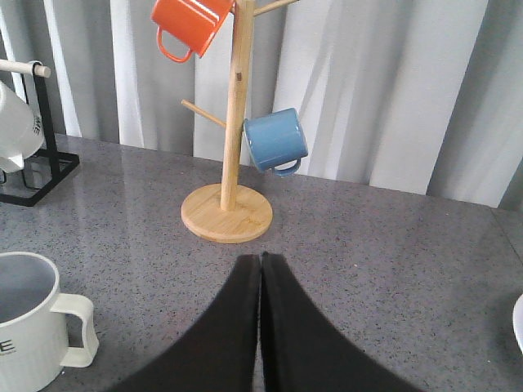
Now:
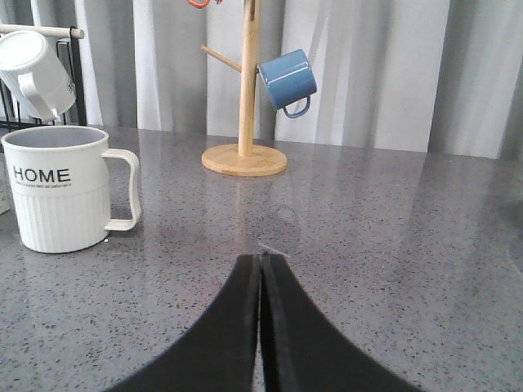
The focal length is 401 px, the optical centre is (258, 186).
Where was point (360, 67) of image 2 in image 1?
[363, 104]
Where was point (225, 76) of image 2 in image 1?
[213, 100]
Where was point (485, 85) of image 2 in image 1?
[498, 136]
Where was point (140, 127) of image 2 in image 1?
[121, 142]
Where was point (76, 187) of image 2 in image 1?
[21, 350]
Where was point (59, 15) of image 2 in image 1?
[27, 17]
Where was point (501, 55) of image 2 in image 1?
[522, 108]
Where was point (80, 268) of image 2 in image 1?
out of view
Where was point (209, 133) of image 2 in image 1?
[196, 154]
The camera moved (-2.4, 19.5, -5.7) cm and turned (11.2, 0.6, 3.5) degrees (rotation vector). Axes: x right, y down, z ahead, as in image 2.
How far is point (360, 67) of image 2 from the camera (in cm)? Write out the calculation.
Match in image 1: (363, 104)
Lens distortion: small
Without the rotation = (363, 104) rotated by (-11.2, -0.6, -3.5) degrees = (354, 178)
Disparity in y = 178 - 67 = 111 px
Pixels from centre = 178 - 186 = -8 px
Depth = (focal length × move down - pixels from centre × move ahead) / disparity = (401 × 19.5 - (-8) × (-5.7)) / 111 = (7819.5 - 45.6) / 111 = 7773.9 / 111 = 70.0 cm
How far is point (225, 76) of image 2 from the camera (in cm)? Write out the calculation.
Match in image 1: (213, 100)
Lens distortion: small
Without the rotation = (213, 100) rotated by (-11.2, -0.6, -3.5) degrees = (207, 183)
Disparity in y = 183 - 76 = 107 px
Pixels from centre = 183 - 186 = -3 px
Depth = (focal length × move down - pixels from centre × move ahead) / disparity = (401 × 19.5 - (-3) × (-5.7)) / 107 = (7819.5 - 17.1) / 107 = 7802.4 / 107 = 72.9 cm
